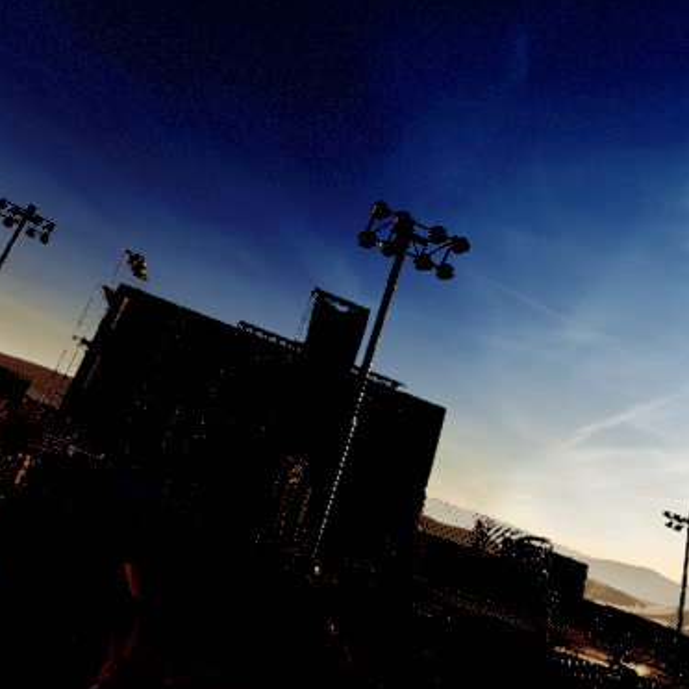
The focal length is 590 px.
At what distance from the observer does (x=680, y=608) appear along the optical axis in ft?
140

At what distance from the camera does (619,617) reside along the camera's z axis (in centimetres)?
5581

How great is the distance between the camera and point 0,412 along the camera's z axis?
111ft

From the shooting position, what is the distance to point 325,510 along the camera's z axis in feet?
48.1

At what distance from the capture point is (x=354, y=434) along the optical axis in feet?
131

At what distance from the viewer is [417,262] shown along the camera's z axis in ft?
52.3

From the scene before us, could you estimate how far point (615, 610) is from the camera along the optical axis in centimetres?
5639

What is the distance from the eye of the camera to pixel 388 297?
51.9 ft

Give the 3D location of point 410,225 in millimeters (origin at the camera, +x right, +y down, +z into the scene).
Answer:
(1738, -3250, 15249)

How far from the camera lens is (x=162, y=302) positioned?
39.2 meters
